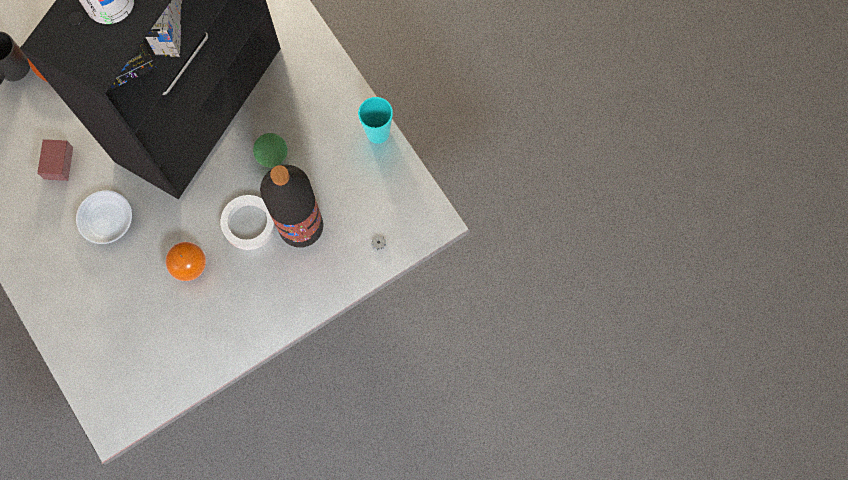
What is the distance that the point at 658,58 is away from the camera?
115.18 inches

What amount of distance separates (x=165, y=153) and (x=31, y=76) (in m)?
0.44

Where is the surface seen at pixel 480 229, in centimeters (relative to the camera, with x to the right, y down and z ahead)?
(14.2, -2.6, 280.6)

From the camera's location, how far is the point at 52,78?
177.1 cm

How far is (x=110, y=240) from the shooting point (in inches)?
84.25

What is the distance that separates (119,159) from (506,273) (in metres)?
1.04

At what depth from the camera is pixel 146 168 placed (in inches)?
80.87

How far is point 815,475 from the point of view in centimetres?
263.7

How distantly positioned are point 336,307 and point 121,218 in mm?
457

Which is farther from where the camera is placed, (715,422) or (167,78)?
(715,422)

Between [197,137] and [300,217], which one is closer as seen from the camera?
[300,217]

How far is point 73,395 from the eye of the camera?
2078 millimetres

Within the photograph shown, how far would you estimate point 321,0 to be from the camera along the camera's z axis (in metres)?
2.98

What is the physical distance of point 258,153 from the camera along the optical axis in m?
2.14

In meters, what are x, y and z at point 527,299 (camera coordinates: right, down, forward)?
(0.256, 0.147, 2.757)

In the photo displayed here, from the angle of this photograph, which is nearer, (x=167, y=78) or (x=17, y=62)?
(x=167, y=78)

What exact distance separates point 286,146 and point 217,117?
0.17 m
